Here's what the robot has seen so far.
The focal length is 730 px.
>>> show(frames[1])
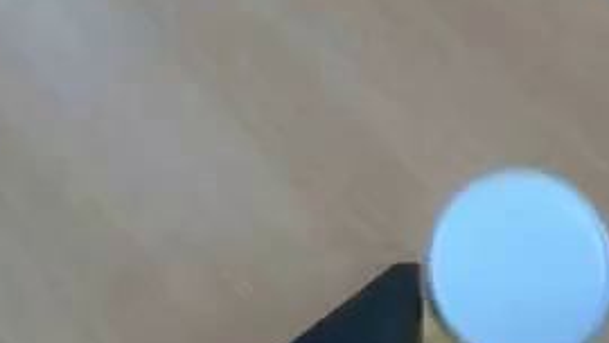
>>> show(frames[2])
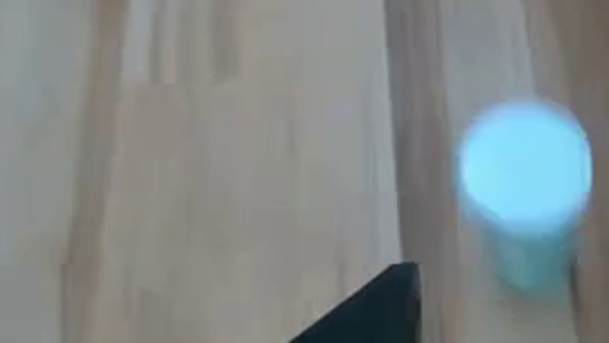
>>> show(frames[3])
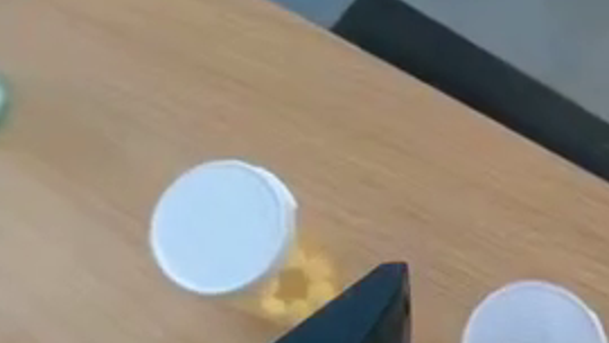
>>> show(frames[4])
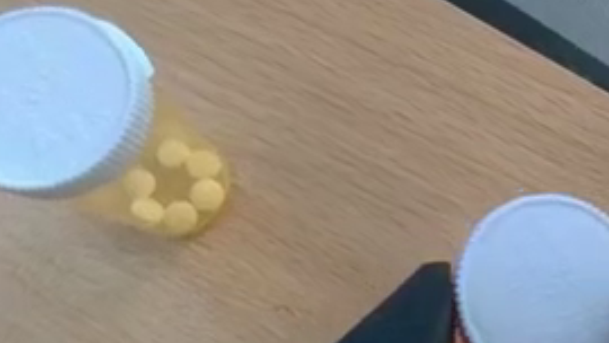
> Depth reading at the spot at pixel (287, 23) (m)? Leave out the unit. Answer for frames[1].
0.16
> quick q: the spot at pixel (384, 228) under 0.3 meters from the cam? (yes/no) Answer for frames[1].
Yes.
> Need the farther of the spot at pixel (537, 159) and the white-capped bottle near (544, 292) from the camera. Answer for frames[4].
spot at pixel (537, 159)
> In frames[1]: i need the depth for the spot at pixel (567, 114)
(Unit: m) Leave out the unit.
0.16
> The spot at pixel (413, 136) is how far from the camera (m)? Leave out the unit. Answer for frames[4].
0.17
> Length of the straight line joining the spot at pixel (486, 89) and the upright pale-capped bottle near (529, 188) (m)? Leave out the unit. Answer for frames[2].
0.09
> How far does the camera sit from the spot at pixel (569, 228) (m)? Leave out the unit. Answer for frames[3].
0.19
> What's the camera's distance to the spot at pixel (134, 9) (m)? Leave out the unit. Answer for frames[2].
0.27
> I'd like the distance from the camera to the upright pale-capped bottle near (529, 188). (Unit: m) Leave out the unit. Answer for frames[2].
0.14
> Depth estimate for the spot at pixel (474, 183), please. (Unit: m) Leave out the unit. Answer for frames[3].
0.20
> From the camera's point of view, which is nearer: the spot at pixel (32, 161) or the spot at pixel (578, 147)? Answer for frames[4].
spot at pixel (32, 161)
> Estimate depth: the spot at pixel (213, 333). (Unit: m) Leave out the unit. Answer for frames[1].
0.16
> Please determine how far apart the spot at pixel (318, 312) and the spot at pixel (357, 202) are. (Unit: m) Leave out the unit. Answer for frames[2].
0.03
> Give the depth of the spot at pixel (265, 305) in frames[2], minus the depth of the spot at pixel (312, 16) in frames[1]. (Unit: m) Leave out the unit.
0.04
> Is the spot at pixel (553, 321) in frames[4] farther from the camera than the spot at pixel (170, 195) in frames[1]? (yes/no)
No.
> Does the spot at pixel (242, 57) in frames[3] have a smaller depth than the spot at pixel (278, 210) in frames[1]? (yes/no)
No.
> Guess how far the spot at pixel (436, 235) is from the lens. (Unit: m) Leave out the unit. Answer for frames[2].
0.20
